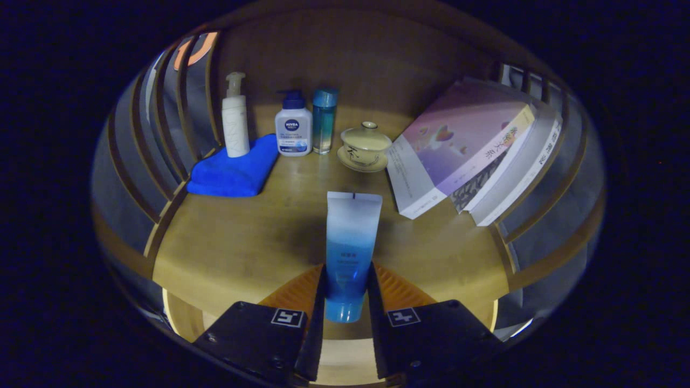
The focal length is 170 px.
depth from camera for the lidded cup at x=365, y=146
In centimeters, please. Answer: 24.5
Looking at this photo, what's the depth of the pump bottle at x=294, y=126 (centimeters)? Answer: 23.9
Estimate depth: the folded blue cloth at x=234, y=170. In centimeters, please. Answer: 21.6
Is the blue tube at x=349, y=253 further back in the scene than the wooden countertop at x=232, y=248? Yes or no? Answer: no
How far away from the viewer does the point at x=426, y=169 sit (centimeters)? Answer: 20.2
